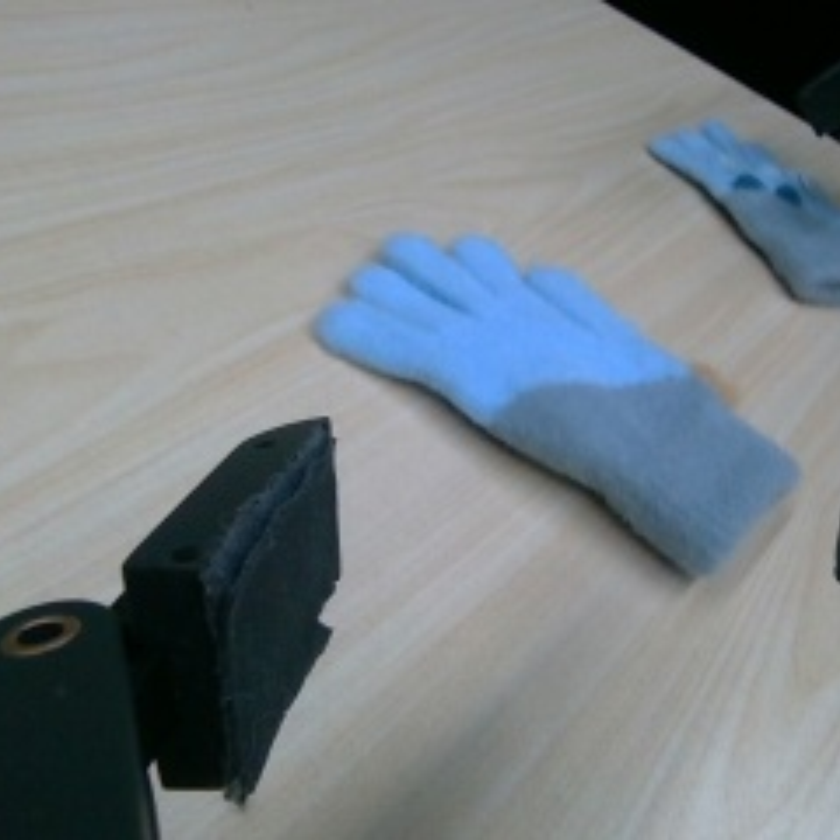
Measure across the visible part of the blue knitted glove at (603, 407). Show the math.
True span ≈ 13.0 cm
Edges: (373, 264), (768, 510)
Span in pixels = √((768 - 373)² + (510 - 264)²) = 465 px
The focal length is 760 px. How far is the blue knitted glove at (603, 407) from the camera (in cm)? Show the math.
Distance = focal length · true span / span in pixels = 760 · 13.0 / 465 = 21.2 cm
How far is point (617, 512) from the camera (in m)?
0.194
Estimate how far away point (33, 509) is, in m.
0.148
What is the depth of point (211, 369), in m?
0.186
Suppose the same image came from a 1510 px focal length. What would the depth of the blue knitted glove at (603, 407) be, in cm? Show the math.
Distance = focal length · true span / span in pixels = 1510 · 13.0 / 465 = 42.2 cm
